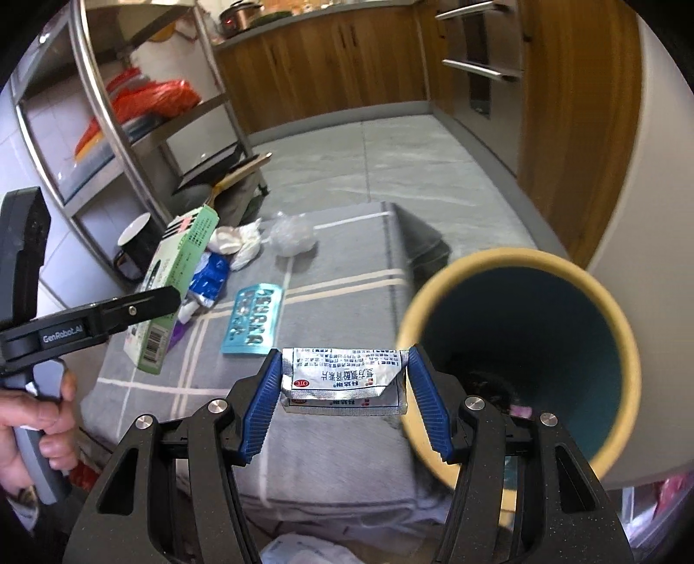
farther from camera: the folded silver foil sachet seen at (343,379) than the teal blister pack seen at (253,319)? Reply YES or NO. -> NO
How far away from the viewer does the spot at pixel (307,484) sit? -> 18 cm
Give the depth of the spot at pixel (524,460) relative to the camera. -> 6 cm
